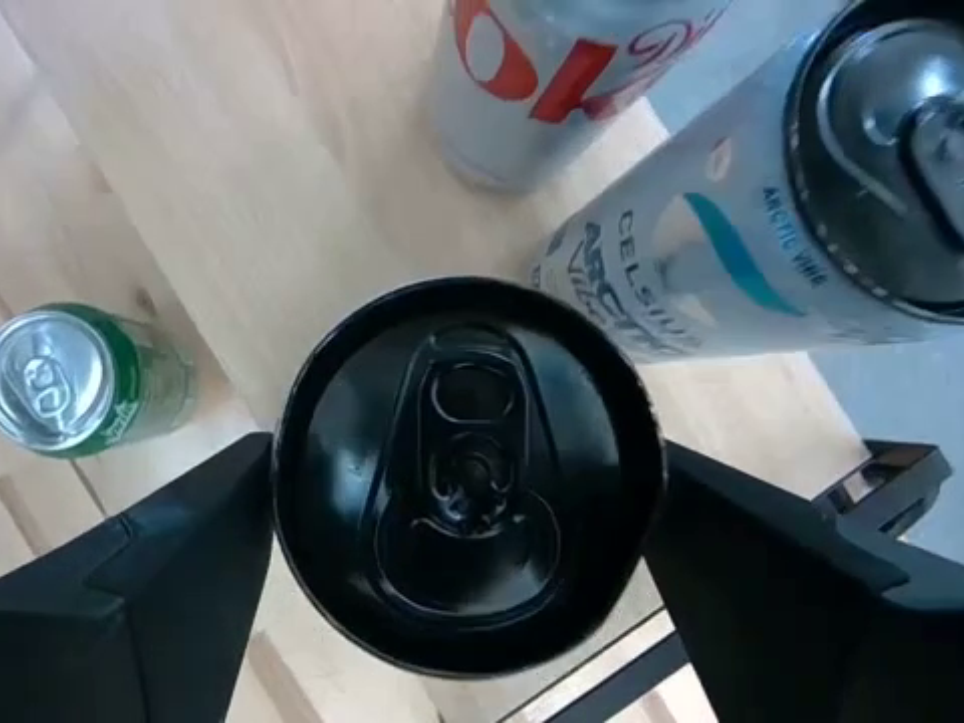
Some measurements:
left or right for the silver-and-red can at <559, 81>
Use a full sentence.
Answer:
The lateral correction needed for the silver-and-red can at <559, 81> is to the right.
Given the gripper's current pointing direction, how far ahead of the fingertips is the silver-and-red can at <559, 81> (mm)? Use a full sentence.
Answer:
Along the tool axis, the silver-and-red can at <559, 81> sits beyond the tool tip by 79 mm.
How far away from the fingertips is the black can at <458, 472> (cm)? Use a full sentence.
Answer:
The distance from the fingertips to the black can at <458, 472> is 2.0 cm.
